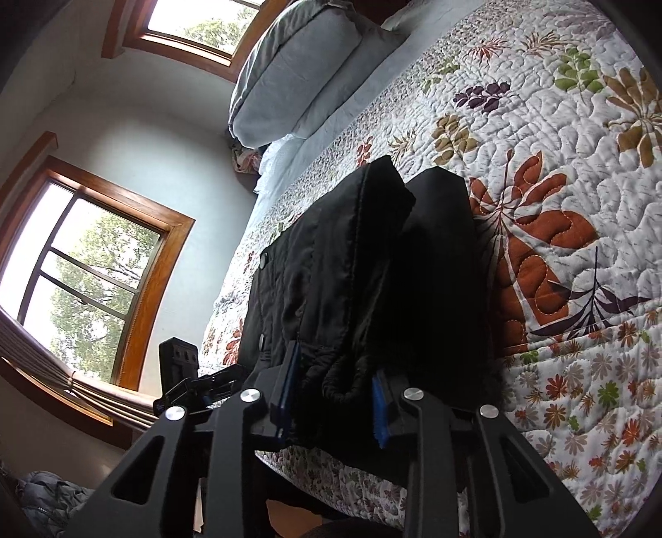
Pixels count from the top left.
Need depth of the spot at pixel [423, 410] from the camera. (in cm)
6.5 cm

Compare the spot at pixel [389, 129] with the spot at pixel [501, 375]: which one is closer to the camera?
the spot at pixel [501, 375]

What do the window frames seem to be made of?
The window frames seem to be made of wood.

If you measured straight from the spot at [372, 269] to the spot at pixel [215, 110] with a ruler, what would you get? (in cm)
242.4 cm

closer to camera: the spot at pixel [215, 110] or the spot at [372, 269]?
the spot at [372, 269]

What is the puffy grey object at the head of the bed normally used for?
It looks like a pillow, which is normally used to support the head while resting or sleeping.

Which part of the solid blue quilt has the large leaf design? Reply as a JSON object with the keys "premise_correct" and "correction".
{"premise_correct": false, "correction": "The quilt is not solid blue; it is mostly white with a multicoloured leaf pattern."}

